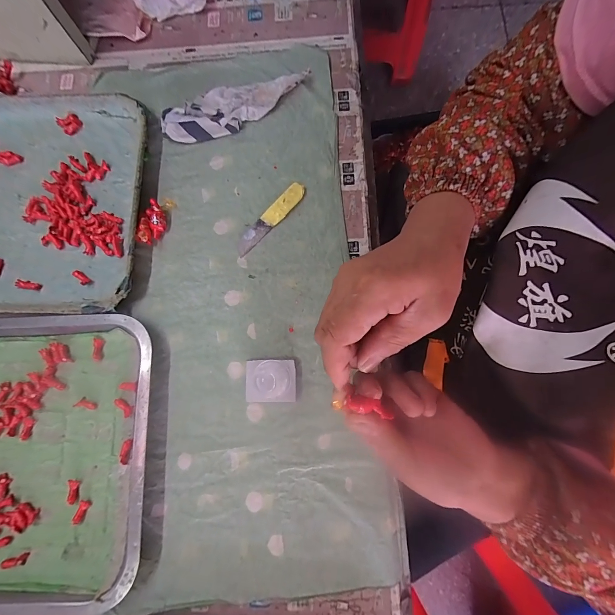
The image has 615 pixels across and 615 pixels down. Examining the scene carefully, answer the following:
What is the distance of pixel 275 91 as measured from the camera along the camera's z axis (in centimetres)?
35.6

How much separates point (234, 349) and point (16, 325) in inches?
8.88

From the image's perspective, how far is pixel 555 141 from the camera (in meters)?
0.267

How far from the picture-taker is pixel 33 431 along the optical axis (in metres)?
0.306

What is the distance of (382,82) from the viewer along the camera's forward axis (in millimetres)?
1170

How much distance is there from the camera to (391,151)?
108.7 cm

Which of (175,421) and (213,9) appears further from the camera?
(213,9)

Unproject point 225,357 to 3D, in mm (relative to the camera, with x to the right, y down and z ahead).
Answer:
(-87, 53, 317)

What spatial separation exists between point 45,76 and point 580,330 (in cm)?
64.7

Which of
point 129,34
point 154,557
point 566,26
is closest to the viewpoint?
point 566,26

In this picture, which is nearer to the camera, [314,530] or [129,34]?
[314,530]

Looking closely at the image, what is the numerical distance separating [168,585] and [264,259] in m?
0.327

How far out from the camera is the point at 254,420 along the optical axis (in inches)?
12.01

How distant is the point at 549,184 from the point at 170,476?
1.370 ft

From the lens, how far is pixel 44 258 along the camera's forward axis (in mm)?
340

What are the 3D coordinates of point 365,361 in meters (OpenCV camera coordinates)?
(0.043, 0.040, 0.222)

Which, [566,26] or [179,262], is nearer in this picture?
[566,26]

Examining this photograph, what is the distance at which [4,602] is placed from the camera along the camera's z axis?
262 mm

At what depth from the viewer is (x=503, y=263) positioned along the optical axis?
10.37 inches

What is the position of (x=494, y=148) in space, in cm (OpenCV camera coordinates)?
(14.8, -12.6, 23.9)

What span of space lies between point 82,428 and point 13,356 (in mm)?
111

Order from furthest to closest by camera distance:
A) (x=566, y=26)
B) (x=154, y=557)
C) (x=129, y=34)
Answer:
(x=129, y=34) > (x=154, y=557) > (x=566, y=26)

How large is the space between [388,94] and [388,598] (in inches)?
55.54
